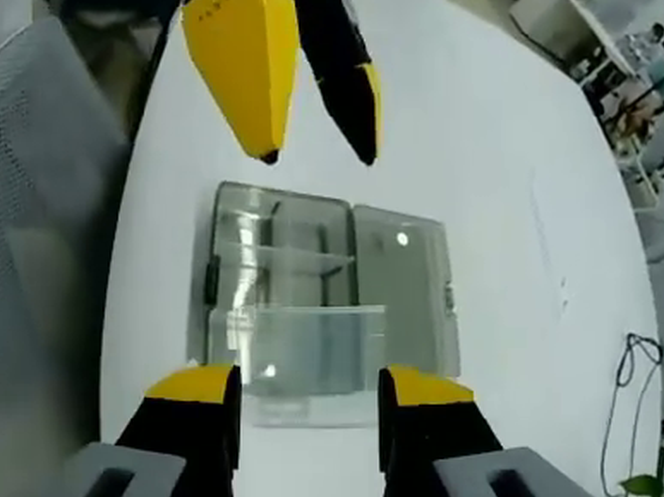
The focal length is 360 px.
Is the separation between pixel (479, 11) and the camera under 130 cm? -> no
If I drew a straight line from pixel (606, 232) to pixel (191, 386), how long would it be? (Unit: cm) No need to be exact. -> About 86 cm.
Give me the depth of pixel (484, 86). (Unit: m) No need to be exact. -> Approximately 0.59 m.
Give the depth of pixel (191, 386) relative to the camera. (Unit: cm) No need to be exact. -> That's 9 cm.
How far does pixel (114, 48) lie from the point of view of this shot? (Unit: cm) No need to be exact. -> Around 101 cm.
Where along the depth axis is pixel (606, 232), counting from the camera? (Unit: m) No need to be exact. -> About 0.65 m.
